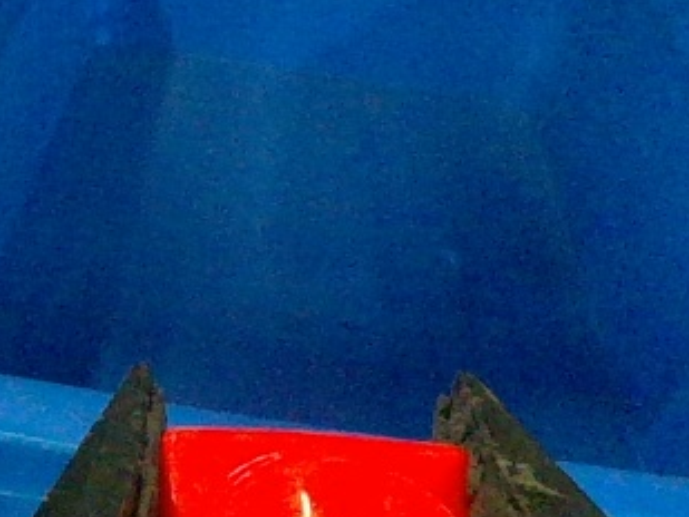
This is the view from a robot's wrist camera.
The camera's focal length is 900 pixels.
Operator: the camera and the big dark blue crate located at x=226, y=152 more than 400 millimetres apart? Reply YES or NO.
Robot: YES.
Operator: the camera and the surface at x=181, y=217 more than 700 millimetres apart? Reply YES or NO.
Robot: NO.
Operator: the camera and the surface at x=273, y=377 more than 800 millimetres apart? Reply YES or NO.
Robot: NO.
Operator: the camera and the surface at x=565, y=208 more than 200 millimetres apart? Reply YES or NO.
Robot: YES.
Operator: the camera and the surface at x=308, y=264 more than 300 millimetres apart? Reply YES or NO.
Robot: YES.
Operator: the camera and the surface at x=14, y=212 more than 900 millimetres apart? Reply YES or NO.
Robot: NO.
